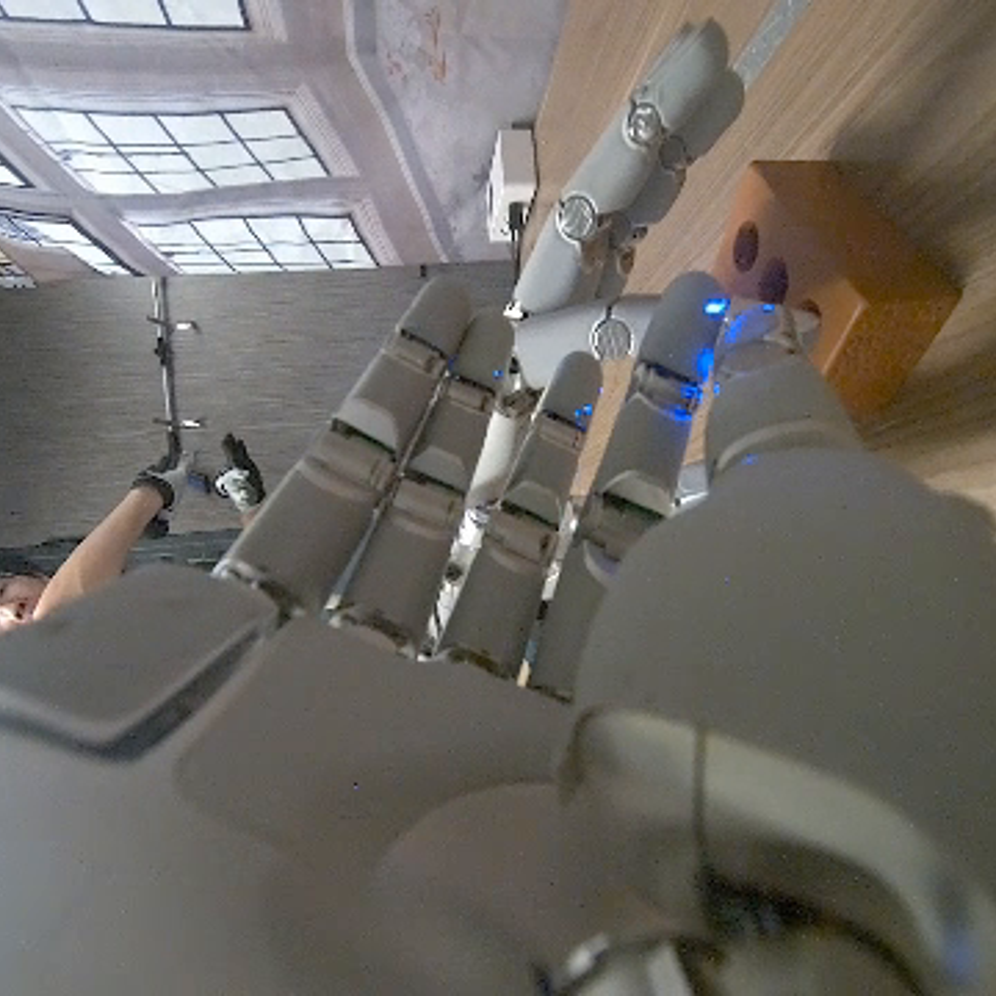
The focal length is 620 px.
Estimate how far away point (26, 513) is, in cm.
203.8
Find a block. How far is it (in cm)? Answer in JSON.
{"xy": [845, 261], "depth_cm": 23.0}
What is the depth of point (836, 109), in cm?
27.2
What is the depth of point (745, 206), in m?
0.280
